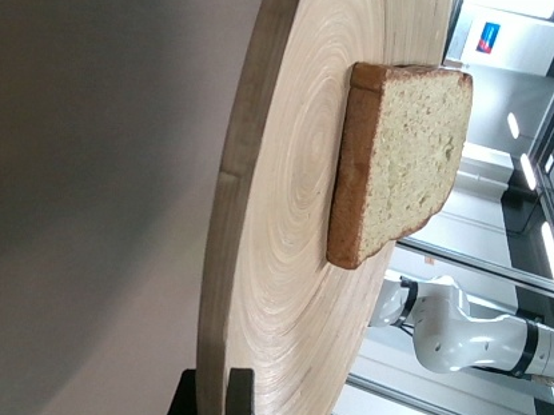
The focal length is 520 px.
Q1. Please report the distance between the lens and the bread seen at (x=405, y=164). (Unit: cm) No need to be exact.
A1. Roughly 26 cm.

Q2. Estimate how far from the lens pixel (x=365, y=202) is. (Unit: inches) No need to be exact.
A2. Roughly 9 in.

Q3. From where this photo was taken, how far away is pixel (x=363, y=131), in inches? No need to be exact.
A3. Roughly 9 in.

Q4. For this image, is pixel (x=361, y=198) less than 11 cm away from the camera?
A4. No.

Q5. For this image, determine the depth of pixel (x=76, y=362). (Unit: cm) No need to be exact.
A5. Roughly 32 cm.

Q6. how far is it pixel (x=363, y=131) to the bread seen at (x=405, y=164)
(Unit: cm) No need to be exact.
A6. Roughly 4 cm.

